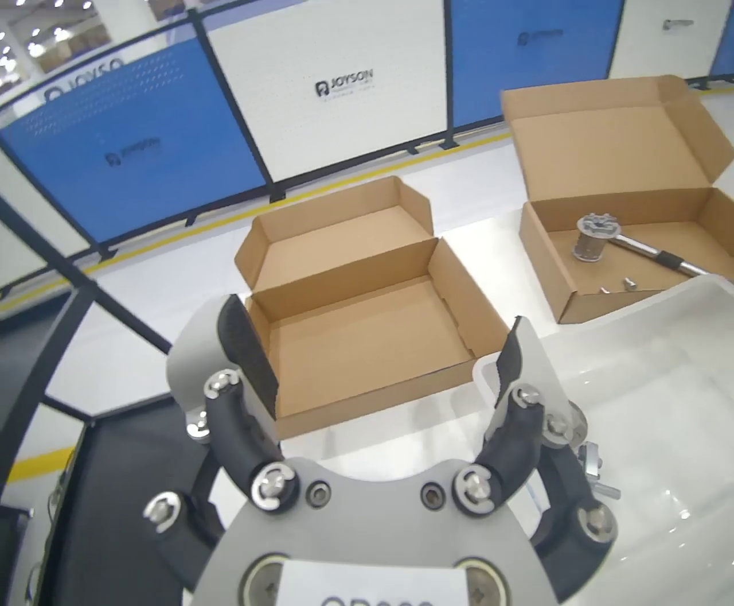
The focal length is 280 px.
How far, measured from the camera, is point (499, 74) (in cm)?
184.3

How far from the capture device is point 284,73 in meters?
1.558

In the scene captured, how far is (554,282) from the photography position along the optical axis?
1.205 feet

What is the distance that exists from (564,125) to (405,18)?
1.703 m

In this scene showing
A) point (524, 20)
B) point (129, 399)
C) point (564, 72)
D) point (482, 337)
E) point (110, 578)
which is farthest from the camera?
point (564, 72)

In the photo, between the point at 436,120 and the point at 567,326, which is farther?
the point at 436,120

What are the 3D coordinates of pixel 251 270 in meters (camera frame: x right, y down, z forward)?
(-0.192, -0.060, 0.465)

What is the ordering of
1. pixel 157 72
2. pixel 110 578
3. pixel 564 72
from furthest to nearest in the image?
pixel 564 72, pixel 157 72, pixel 110 578

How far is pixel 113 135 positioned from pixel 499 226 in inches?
84.40

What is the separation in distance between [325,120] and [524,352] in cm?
212.8

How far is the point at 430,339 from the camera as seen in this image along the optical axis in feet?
1.296

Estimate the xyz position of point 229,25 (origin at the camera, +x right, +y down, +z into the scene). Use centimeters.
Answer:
(-72.0, -149.5, 134.5)

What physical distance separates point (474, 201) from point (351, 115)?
3.327ft

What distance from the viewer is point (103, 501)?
1.670 feet

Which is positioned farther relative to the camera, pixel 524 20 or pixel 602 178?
pixel 524 20

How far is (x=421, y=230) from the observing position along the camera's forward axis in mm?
484

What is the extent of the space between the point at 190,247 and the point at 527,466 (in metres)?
2.186

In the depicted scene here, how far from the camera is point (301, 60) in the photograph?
1.543m

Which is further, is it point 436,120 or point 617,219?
point 436,120

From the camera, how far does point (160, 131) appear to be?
1.545 m

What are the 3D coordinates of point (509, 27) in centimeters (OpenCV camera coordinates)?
(95.4, -182.8, 164.1)

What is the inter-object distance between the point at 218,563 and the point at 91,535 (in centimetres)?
76.3

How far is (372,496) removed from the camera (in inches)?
2.40
